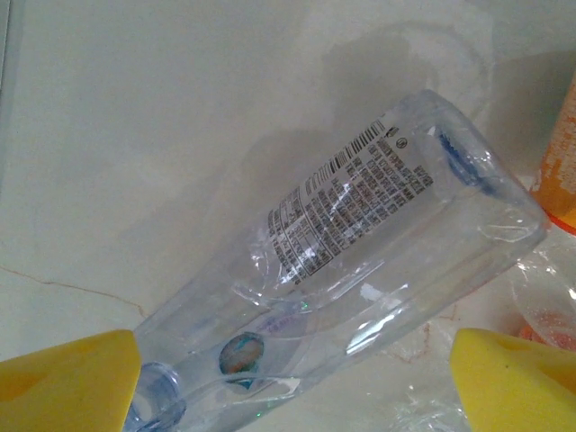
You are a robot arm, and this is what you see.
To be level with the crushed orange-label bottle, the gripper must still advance 19 millimeters.
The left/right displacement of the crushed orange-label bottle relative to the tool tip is 69 millimeters to the right.
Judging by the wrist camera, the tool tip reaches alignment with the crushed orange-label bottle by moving up.
